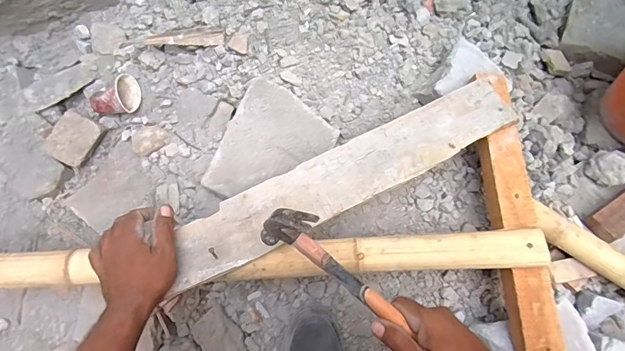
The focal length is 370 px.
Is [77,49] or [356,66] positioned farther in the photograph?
[77,49]

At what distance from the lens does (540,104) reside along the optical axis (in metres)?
0.815

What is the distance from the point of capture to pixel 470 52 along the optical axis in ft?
2.447

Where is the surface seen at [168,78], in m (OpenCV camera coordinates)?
(-0.315, -0.214, 0.820)

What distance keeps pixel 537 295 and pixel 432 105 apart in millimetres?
337

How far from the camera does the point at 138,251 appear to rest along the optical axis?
46.6 centimetres

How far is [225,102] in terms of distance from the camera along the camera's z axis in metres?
0.762

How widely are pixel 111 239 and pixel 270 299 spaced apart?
29.0 cm

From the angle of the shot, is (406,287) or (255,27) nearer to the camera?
(406,287)

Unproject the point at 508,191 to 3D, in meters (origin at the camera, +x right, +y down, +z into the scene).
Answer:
(0.321, 0.025, 0.612)

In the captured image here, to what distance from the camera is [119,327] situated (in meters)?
0.396

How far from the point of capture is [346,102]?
757 mm

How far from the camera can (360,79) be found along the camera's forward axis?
0.784m

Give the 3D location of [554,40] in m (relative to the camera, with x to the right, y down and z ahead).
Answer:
(0.564, -0.315, 0.870)

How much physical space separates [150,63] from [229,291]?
524mm

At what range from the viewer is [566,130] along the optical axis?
2.694 ft

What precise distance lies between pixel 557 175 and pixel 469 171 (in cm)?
19.5

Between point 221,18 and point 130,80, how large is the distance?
243 mm

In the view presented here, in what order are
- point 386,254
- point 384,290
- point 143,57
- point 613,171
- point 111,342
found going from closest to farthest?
point 111,342 < point 386,254 < point 384,290 < point 613,171 < point 143,57

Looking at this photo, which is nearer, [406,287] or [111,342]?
[111,342]

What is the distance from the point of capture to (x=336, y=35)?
80.0 centimetres

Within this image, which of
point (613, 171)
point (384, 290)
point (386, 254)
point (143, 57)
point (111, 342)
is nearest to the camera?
point (111, 342)

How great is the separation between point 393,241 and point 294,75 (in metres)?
0.393
